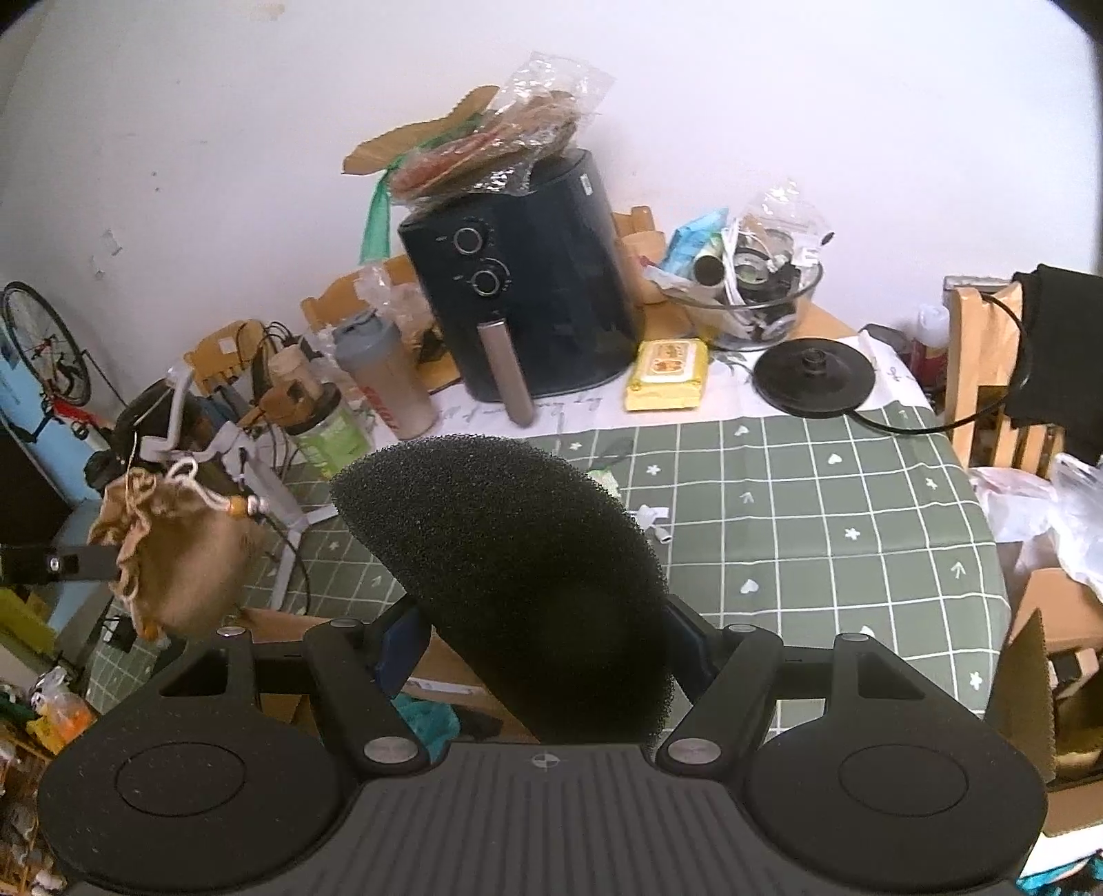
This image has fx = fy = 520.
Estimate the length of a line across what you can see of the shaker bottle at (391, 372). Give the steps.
Actual size ≈ 7.5 cm
Edge pixels: (360, 388), (412, 363)
Size in pixels = √((412 − 360)² + (388 − 363)²) = 58 px
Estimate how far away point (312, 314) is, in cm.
108.6
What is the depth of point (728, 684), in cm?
7.0
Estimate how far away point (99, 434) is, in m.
1.451
